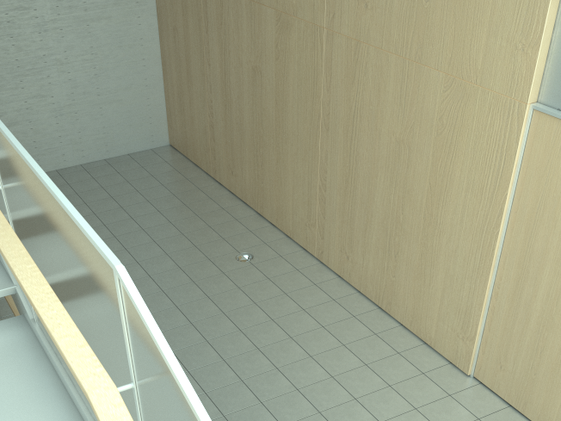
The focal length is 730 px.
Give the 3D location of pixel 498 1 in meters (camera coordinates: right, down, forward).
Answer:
(1.28, -1.16, 5.00)

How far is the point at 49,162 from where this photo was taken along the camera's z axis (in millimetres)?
9590

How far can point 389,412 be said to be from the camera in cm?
534

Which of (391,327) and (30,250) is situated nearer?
(30,250)

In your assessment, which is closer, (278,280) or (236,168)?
(278,280)

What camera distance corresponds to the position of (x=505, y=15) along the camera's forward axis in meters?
4.97

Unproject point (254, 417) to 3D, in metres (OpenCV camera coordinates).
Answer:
(-0.18, 1.49, 5.29)

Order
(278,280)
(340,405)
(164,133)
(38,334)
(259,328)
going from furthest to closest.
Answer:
(164,133), (278,280), (259,328), (340,405), (38,334)

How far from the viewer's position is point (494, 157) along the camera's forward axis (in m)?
5.19

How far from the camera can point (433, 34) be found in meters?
5.55

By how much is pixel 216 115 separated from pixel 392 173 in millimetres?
3217

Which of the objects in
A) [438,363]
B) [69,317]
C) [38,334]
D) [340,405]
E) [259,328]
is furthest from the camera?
[259,328]

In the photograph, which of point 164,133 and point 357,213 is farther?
point 164,133

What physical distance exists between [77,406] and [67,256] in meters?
0.89

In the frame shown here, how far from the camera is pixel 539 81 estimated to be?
487 centimetres

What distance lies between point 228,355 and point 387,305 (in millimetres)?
1511

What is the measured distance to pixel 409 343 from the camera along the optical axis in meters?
6.16

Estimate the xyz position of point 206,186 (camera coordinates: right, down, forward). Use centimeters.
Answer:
(-88, -27, 914)

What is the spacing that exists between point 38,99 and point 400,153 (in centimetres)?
505

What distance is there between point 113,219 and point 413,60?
395cm

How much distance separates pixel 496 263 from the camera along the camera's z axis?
5.33 m

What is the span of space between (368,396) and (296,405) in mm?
566

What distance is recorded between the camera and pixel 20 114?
9.24m
